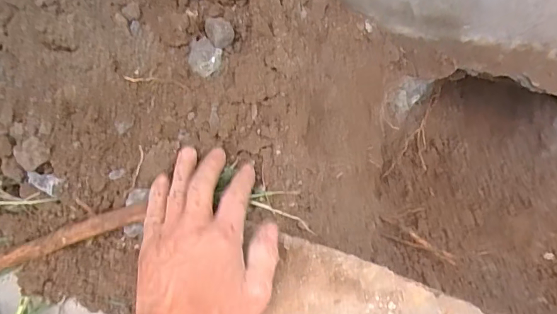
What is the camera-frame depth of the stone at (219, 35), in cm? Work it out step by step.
Edge pixels: (220, 17), (220, 48)
Physical span parallel to the image plane ≈ 3.1 cm
Span in the image = 48 - 17 = 31 px
Focal length ≈ 420 px
Distance from the camera = focal length * physical span / span in the image = 420 * 3.1 / 31 = 42.0 cm
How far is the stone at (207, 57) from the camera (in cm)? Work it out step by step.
Edge pixels: (205, 36), (205, 77)
Physical span parallel to the image plane ≈ 4.1 cm
Span in the image = 77 - 36 = 41 px
Distance from the camera = focal length * physical span / span in the image = 420 * 4.1 / 41 = 42.0 cm
